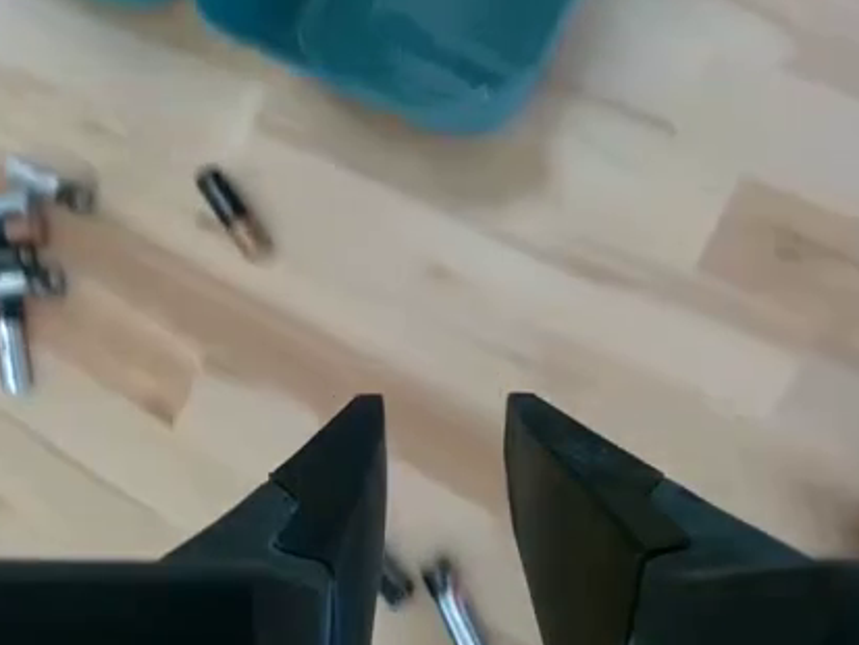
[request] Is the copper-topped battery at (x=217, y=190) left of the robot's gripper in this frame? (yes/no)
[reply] Yes
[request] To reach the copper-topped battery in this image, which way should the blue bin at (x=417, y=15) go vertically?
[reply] down
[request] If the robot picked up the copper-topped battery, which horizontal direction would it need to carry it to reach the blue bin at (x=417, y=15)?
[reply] right
